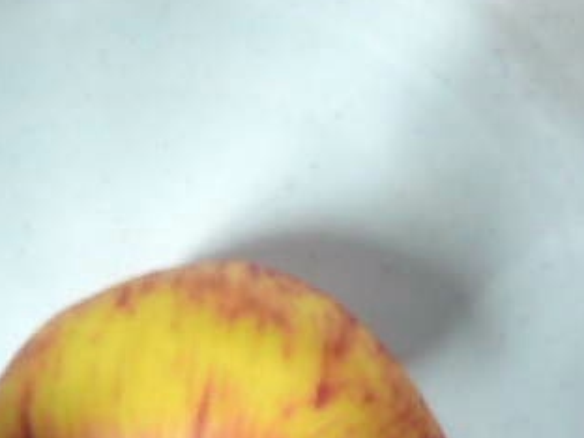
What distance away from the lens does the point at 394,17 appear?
6.09 inches

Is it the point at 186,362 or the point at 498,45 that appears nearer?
the point at 186,362

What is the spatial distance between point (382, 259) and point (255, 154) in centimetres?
3.0

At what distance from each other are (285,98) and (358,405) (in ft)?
0.252

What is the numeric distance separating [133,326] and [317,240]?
0.068m

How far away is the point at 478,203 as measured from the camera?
0.154 metres

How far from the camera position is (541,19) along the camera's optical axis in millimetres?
146

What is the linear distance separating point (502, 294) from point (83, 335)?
8.6cm

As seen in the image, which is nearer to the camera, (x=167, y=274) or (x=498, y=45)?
(x=167, y=274)

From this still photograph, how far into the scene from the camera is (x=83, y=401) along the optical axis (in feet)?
0.284

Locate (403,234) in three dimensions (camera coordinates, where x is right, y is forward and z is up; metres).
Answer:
(0.020, 0.154, -0.003)

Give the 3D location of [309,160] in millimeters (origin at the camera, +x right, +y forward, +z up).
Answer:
(3, 155, 11)

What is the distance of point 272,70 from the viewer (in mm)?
155

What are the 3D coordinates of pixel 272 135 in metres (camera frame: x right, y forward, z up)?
(-0.004, 0.156, 0.015)

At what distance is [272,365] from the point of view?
0.295 ft

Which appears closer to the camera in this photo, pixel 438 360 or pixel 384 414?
pixel 384 414

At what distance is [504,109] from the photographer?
0.505 feet

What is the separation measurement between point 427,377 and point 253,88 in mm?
61

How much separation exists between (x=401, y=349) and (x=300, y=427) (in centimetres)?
6.9

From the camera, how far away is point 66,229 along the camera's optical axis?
15.6 centimetres

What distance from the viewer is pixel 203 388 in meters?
0.087
